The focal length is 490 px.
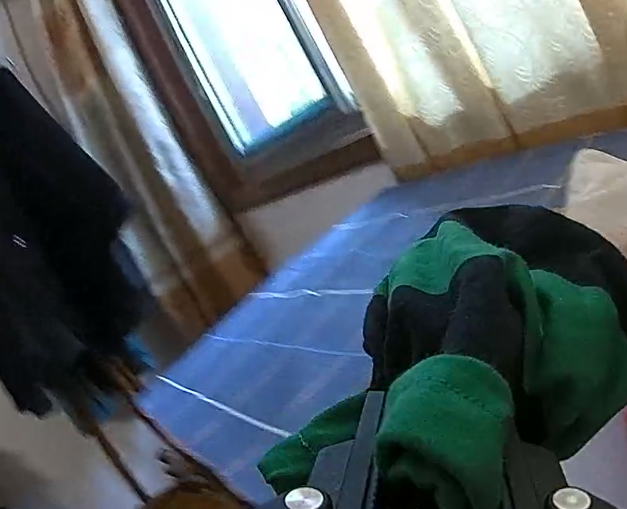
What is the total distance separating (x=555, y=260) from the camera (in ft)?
0.40

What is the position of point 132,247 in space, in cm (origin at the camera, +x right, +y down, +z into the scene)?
(-59.8, -2.8, 152.3)

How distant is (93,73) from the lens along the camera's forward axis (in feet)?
4.60

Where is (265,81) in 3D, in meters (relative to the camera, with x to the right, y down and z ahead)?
(-0.141, -0.452, 1.233)

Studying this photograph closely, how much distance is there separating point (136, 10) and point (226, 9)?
439 mm

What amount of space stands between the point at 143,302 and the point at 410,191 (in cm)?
79.1

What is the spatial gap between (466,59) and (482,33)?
0.05 m

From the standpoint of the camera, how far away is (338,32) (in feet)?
2.45

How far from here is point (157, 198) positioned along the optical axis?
149.7 centimetres

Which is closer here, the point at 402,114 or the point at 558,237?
the point at 558,237

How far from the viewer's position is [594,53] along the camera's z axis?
0.49 meters

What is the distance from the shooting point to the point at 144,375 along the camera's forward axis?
1.47m

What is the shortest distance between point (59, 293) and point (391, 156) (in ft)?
2.87

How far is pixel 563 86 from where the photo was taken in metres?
0.55

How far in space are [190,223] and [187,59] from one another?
1.650 ft

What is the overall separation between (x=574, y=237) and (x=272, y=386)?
362 mm

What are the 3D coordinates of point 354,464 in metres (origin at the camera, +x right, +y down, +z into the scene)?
(0.006, 0.038, 0.083)

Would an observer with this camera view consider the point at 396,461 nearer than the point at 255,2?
Yes

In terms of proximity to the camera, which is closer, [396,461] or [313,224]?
[396,461]

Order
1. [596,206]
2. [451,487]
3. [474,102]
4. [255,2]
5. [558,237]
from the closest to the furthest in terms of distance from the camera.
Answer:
[451,487] → [558,237] → [596,206] → [474,102] → [255,2]

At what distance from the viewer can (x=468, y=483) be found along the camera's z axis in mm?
70

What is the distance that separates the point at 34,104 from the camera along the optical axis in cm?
106.1

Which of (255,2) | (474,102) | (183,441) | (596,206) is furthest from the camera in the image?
(255,2)
